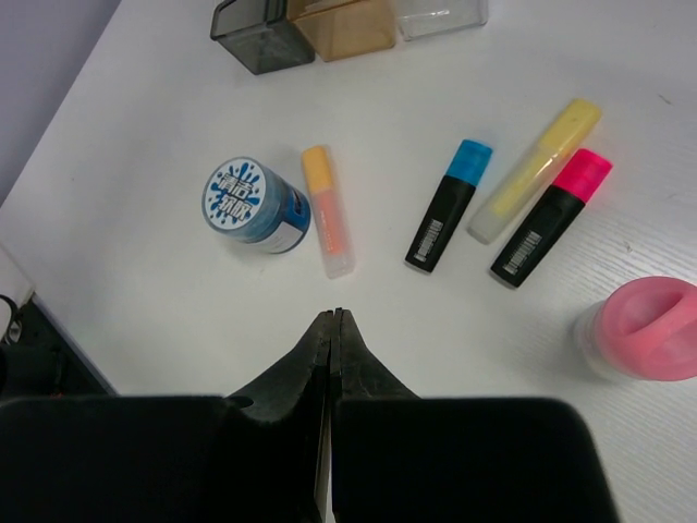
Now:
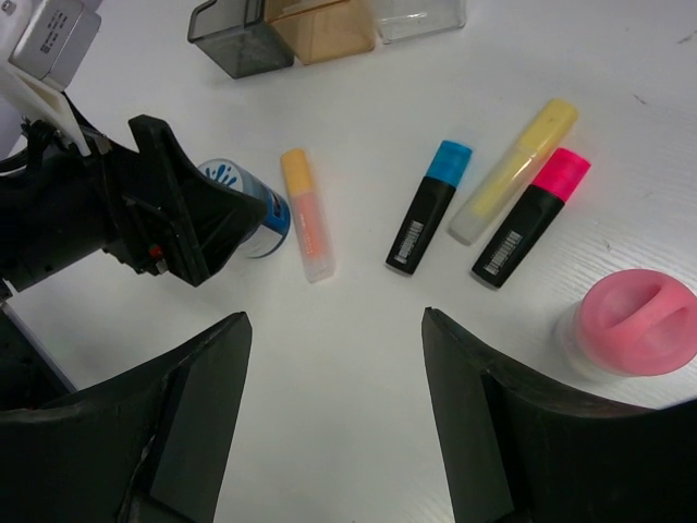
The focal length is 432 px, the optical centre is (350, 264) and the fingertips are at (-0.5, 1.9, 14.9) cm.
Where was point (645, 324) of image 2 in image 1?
[665, 331]
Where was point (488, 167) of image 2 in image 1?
[508, 166]
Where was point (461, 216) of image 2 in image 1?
[480, 215]
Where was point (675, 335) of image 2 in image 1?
[694, 342]
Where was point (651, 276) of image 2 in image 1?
[674, 284]
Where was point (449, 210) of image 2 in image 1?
[468, 209]
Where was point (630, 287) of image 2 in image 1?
[651, 294]
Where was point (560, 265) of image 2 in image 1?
[579, 265]
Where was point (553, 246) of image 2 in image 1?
[573, 247]
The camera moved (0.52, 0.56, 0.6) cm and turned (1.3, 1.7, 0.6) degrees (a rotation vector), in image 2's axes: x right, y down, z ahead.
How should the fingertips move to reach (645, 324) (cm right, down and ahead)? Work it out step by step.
In image 1: (665, 331)
Lens distortion: small, but there's too little parallax to triangulate reliably
Depth by eye ≈ 15.1 cm
Right of the camera = (x - centre x) × depth / focal length = (645 - 350) × 15.1 / 432 = 10.3 cm
Down from the camera = (y - centre y) × depth / focal length = (324 - 264) × 15.1 / 432 = 2.1 cm
Offset = (right, down, depth) - fingertips = (10.3, 2.1, 15.1) - (-0.5, 1.9, 14.9) = (10.8, 0.2, 0.2) cm
Between the fingers? no
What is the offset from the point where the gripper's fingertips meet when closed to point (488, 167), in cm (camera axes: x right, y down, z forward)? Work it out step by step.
In image 1: (508, 166)
Lens distortion: small
Without the rotation = (508, 166) rotated by (-1.3, -1.7, -0.6) degrees = (492, 176)
Parallax in y = 176 - 167 = 9 px, too small to triangulate
Depth by eye ≈ 32.3 cm
Right of the camera = (x - centre x) × depth / focal length = (488 - 350) × 32.3 / 432 = 10.3 cm
Down from the camera = (y - centre y) × depth / focal length = (167 - 264) × 32.3 / 432 = -7.3 cm
Offset = (right, down, depth) - fingertips = (10.3, -7.3, 32.3) - (-0.5, 1.9, 14.9) = (10.8, -9.2, 17.4) cm
Between the fingers? no
